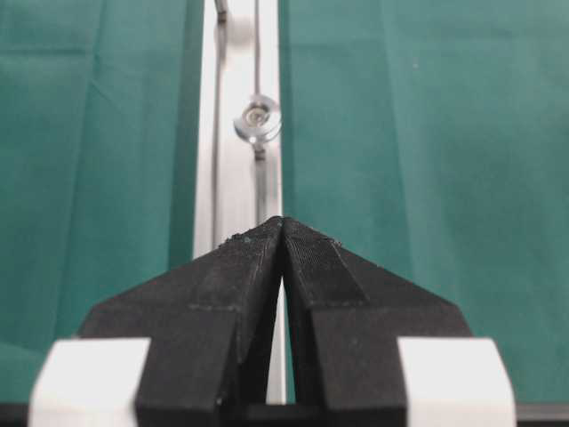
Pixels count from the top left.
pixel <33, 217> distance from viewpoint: 40.9cm
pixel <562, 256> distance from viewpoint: 39.2cm
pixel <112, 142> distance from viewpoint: 43.5cm
